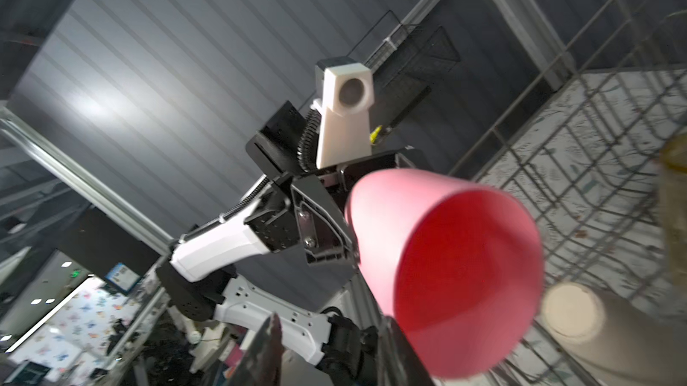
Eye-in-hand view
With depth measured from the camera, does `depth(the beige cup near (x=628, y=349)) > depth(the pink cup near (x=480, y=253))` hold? Yes
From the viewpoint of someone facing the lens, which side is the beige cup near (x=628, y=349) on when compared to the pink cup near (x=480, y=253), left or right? Left
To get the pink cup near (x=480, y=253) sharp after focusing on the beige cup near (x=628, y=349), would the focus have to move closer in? Yes
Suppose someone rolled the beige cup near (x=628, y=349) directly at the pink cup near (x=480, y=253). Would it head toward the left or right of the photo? Left
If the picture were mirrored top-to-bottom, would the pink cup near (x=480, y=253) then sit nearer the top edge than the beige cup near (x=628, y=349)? No
